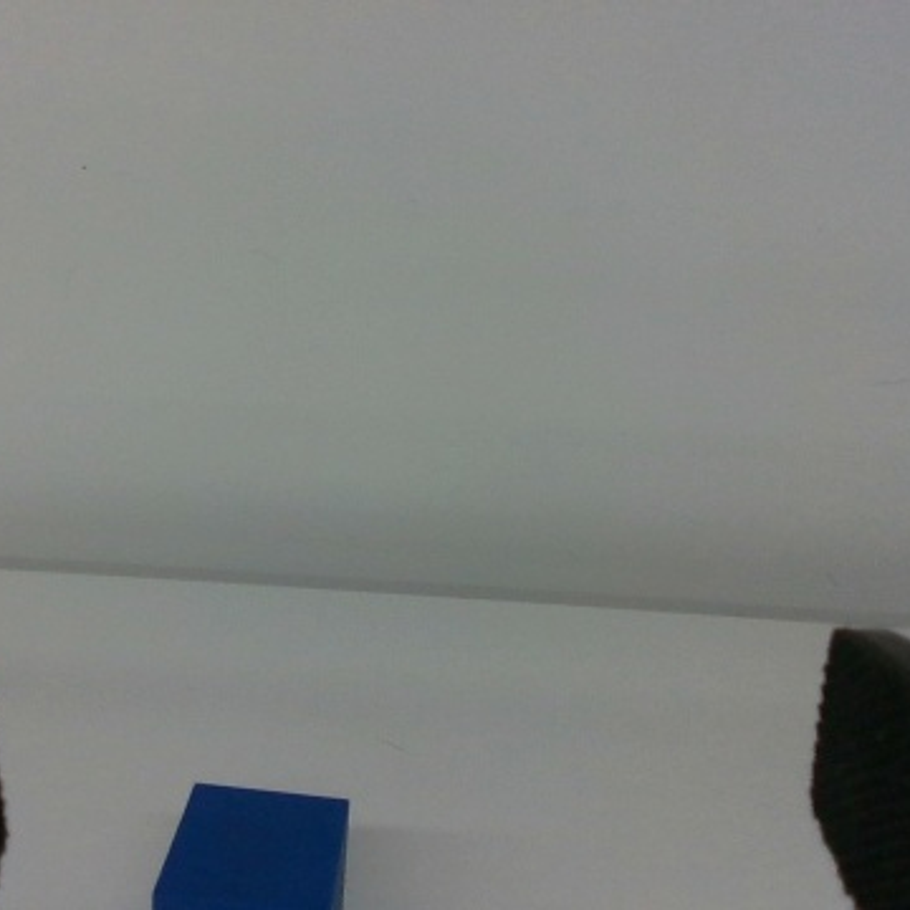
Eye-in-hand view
[request] what correction lines the end effector up with the blue cube? horizontal and vertical
A rough figure will do.
[reply] Left by 41 millimetres, down by 175 millimetres
[request] What's the distance from my viewpoint to the blue cube? A rough figure will do.
[reply] Approximately 374 millimetres
